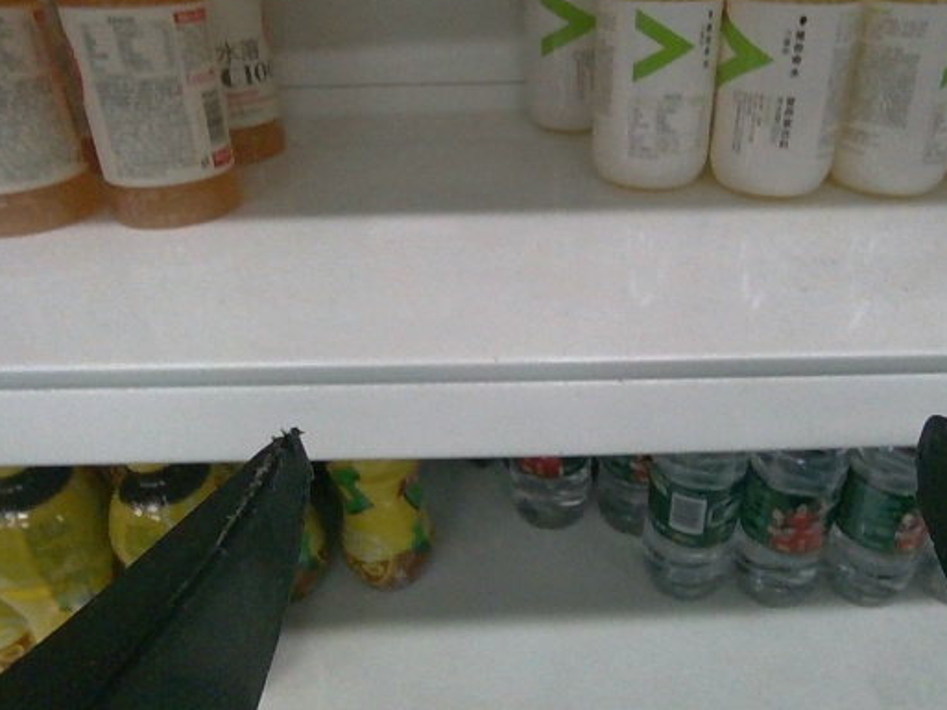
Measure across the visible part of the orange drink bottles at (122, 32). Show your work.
True size ≈ 6.1 cm
Endpoints: (70, 47), (205, 9)
Apparent size = √((205 − 70)² + (47 − 9)²) = 140 px
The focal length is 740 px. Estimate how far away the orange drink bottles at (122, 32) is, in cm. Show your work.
Depth = focal length × true size ÷ apparent size = 740 × 6.1 ÷ 140 = 32.2 cm
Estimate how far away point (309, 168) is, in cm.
46.0
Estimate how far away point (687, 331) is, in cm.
28.8
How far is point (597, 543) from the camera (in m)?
0.584
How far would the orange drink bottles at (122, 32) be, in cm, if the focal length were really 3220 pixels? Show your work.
Depth = focal length × true size ÷ apparent size = 3220 × 6.1 ÷ 140 = 140.3 cm
